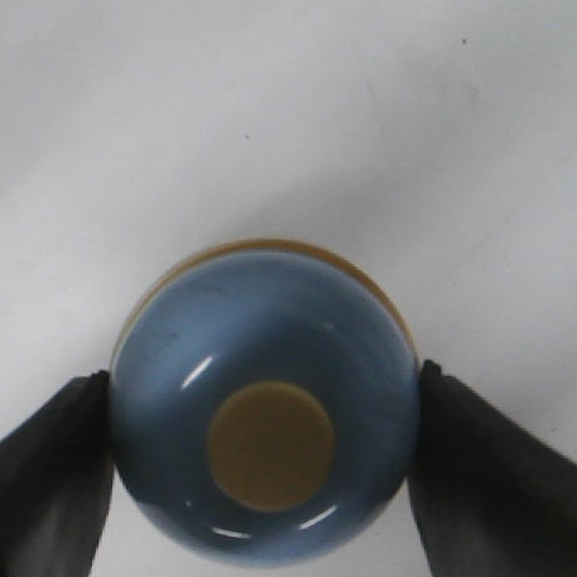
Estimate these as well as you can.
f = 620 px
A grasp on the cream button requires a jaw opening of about 0.019 m.
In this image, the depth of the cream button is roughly 0.093 m.
